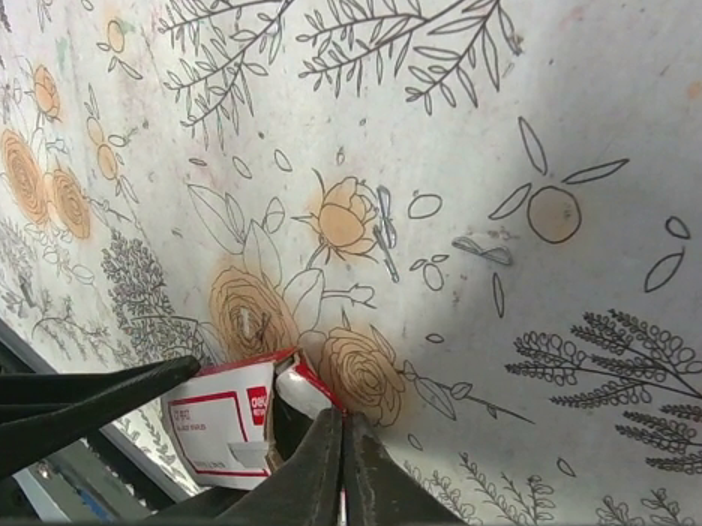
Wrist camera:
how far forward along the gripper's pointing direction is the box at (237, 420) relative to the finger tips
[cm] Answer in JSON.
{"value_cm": 0.9}
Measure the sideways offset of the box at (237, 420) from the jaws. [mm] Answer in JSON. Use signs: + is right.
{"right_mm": -30}
